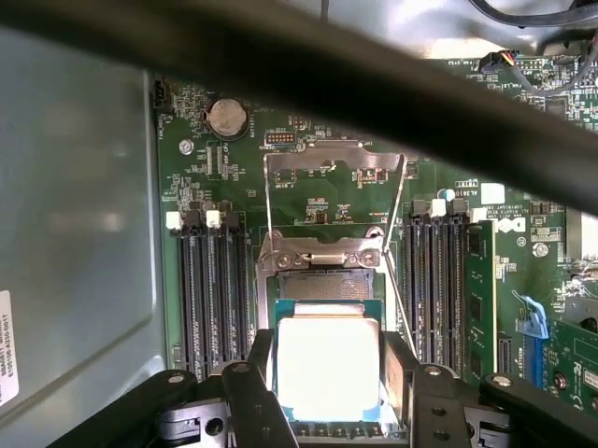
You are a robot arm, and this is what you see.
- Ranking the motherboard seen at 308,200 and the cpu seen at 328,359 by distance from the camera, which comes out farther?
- the motherboard
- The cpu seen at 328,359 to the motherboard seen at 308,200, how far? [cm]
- about 8.8 centimeters
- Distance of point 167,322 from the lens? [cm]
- about 20.3 centimeters
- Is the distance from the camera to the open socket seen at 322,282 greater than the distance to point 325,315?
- yep
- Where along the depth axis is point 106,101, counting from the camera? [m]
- about 0.153 meters
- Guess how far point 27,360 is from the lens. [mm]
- about 105 millimeters
